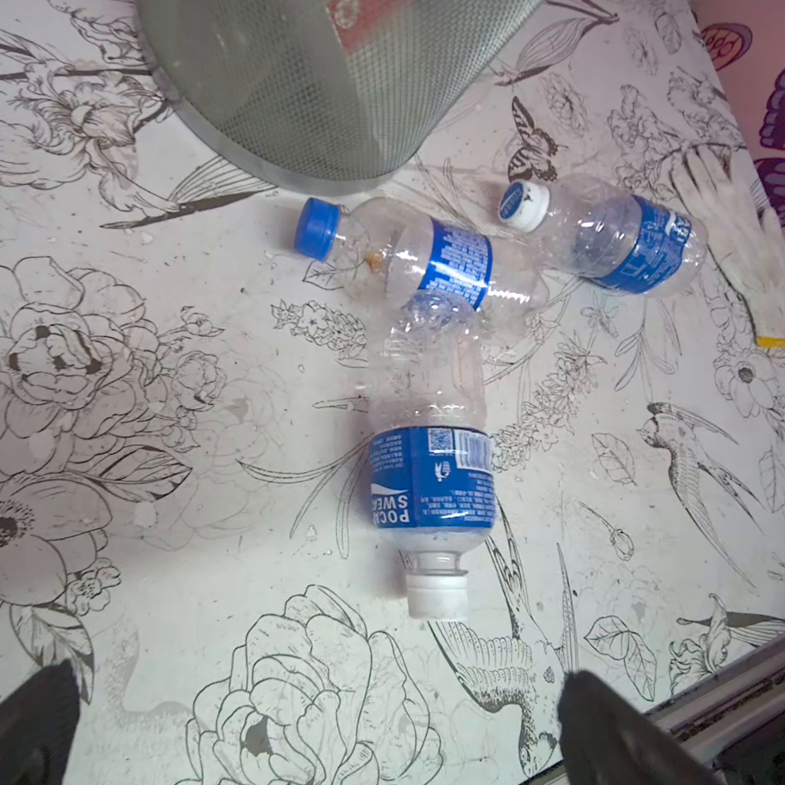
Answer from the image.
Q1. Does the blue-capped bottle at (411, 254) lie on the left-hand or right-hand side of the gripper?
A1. Right.

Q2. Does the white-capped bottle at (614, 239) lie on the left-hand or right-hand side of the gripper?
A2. Right.

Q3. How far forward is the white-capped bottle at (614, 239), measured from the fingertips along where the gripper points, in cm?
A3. 32.1 centimeters.

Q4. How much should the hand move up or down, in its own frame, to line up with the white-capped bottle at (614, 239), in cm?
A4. Up: 2.8 centimeters.

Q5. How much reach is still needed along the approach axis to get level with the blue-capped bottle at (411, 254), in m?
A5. 0.235 meters.

